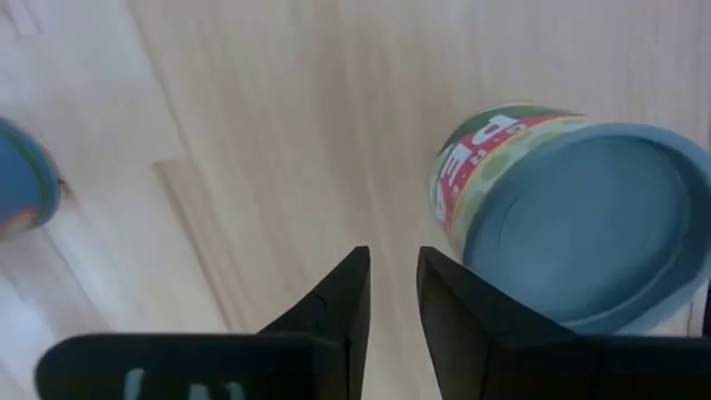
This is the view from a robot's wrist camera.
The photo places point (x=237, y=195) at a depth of 19.1 centimeters.
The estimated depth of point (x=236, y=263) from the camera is 20.8 centimeters.
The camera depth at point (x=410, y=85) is 16.9 centimeters.
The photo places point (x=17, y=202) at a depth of 16.7 centimeters.
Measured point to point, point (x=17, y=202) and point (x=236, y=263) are 10.3 centimeters apart.
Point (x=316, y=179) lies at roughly 18.7 centimeters from the camera.
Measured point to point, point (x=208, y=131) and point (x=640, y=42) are 20.4 centimeters apart.
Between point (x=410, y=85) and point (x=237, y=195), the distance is 10.4 centimeters.
